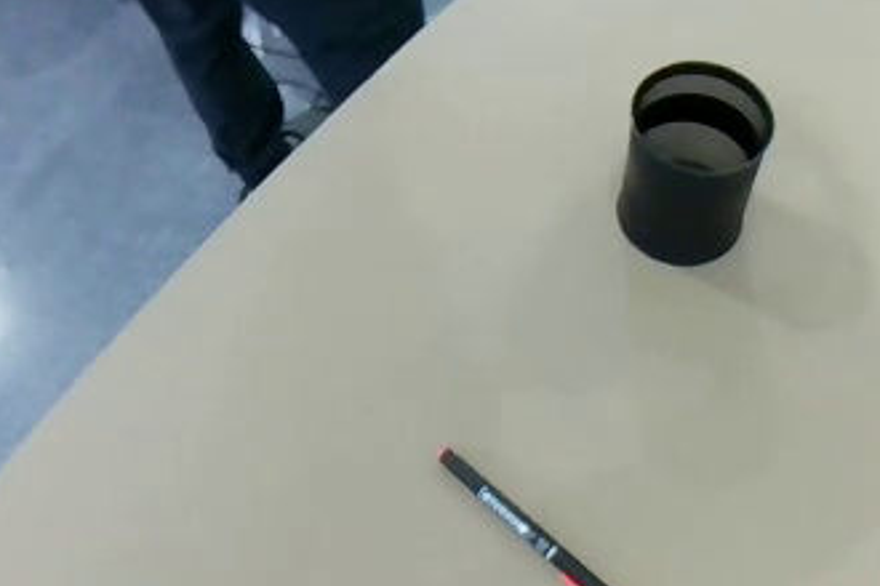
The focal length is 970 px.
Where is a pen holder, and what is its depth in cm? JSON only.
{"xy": [700, 118], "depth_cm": 55.7}
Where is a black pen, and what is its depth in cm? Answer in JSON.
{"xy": [508, 512], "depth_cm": 53.4}
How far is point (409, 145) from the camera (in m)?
0.64
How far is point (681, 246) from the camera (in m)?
0.58
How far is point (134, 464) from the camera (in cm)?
56.8
